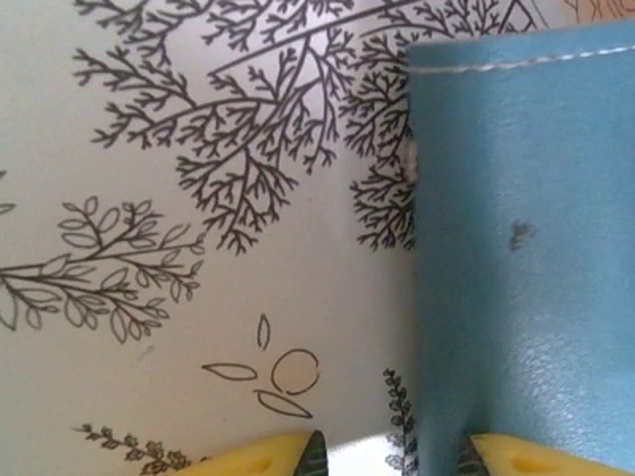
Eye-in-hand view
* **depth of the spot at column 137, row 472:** 8.5 cm
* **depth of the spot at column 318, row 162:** 8.4 cm
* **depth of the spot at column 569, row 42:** 7.1 cm
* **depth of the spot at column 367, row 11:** 8.2 cm
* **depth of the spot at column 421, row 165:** 7.6 cm
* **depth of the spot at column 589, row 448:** 9.3 cm
